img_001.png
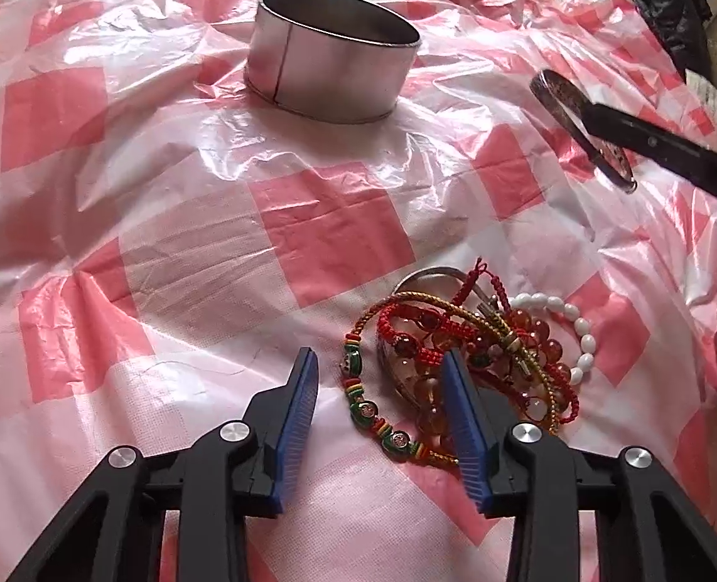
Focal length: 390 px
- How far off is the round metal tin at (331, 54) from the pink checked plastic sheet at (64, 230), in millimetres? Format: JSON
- {"estimate_mm": 147}
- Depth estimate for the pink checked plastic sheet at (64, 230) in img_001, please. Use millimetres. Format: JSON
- {"estimate_mm": 126}
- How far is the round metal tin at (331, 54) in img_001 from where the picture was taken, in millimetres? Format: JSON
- {"estimate_mm": 163}
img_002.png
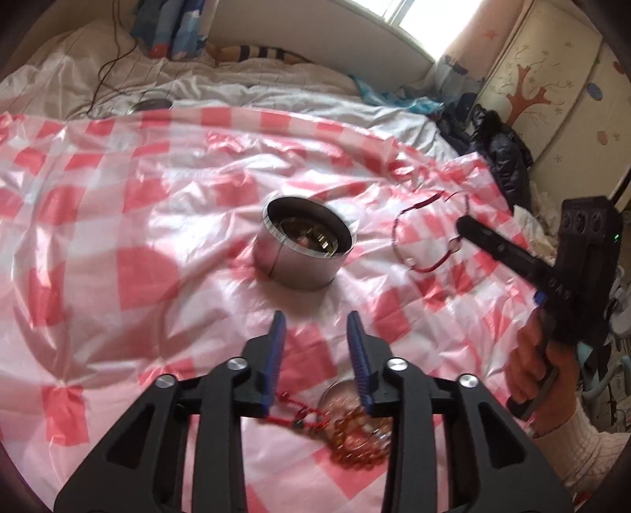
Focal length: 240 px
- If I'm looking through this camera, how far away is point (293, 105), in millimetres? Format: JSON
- {"estimate_mm": 549}
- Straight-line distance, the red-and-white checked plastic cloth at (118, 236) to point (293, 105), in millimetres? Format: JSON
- {"estimate_mm": 553}
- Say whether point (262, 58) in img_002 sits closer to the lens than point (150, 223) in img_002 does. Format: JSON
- {"estimate": false}
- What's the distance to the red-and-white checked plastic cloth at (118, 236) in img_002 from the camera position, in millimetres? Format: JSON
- {"estimate_mm": 167}
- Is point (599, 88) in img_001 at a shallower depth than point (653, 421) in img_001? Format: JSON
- {"estimate": false}
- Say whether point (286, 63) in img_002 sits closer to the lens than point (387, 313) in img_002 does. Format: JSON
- {"estimate": false}
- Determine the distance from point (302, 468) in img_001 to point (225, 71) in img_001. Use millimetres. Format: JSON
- {"estimate_mm": 208}
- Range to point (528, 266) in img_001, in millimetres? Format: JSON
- {"estimate_mm": 187}
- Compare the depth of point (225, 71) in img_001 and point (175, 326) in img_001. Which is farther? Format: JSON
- {"estimate": "point (225, 71) in img_001"}
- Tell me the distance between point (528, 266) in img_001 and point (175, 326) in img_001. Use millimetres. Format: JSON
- {"estimate_mm": 166}
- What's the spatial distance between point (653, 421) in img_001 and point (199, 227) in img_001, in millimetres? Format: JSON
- {"estimate_mm": 232}
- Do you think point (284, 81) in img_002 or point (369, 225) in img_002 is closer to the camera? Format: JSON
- {"estimate": "point (369, 225) in img_002"}
